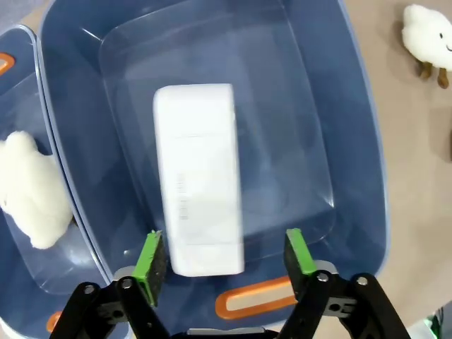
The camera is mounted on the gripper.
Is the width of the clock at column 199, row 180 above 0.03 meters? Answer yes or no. yes
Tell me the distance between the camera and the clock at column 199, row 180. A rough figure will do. 0.16 meters
